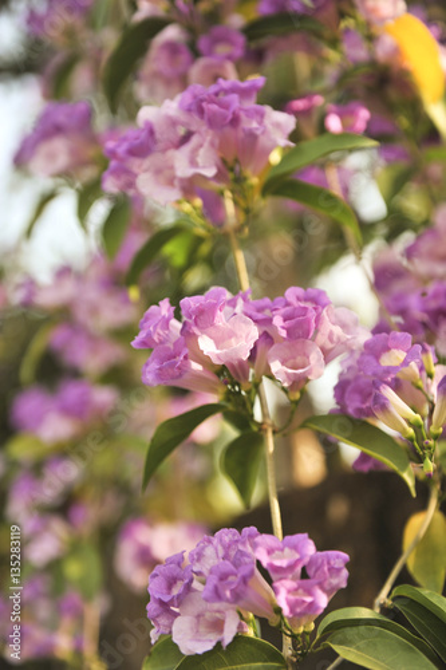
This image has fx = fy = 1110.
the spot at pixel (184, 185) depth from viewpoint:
0.76 m
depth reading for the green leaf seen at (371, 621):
0.62 m
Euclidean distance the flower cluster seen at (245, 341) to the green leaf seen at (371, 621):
0.17 m
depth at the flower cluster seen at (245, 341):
0.65 m
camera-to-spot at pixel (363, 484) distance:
0.99 m
